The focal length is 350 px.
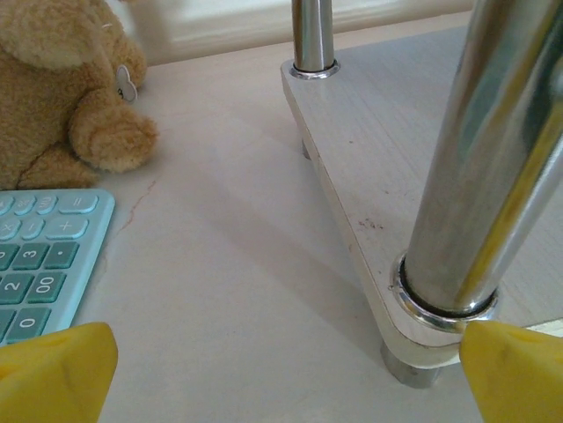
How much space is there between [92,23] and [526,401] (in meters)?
0.27

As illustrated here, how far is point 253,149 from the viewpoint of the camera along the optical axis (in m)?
0.27

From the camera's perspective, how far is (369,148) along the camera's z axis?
0.503 feet

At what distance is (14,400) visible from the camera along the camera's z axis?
0.06 meters

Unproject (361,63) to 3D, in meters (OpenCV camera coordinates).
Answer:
(0.049, -0.090, 0.211)

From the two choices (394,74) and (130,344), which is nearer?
(130,344)

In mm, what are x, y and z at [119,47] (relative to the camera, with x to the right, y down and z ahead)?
(-149, -150, 314)

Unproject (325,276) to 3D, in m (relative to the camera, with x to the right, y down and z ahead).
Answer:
(0.023, 0.035, 0.186)

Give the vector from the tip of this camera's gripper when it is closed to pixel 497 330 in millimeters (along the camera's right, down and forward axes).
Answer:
(50, -6, -12)

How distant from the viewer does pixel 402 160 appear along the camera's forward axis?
0.14m

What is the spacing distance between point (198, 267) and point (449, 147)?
6.19 inches

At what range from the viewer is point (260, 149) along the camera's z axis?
0.889 ft

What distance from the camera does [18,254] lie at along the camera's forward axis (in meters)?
0.20

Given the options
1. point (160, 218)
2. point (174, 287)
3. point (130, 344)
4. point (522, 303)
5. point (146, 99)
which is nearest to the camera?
point (522, 303)

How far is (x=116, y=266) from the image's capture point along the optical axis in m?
0.21

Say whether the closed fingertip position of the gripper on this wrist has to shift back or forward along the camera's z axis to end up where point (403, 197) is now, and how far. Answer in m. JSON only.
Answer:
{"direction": "forward", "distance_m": 0.037}

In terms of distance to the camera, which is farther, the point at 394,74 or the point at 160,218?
the point at 160,218

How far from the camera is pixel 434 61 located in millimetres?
203

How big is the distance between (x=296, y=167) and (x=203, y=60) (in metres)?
0.23

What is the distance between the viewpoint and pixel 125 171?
26.9 centimetres

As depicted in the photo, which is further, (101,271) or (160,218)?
(160,218)

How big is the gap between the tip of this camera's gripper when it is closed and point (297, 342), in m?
0.07

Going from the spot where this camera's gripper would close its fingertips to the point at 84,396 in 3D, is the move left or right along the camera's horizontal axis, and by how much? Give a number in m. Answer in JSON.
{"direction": "left", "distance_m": 0.049}

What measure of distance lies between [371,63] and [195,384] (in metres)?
0.20

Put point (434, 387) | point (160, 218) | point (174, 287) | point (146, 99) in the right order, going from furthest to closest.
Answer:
point (146, 99), point (160, 218), point (174, 287), point (434, 387)

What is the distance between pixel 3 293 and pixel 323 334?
0.17 meters

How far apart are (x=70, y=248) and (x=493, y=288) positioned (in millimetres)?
214
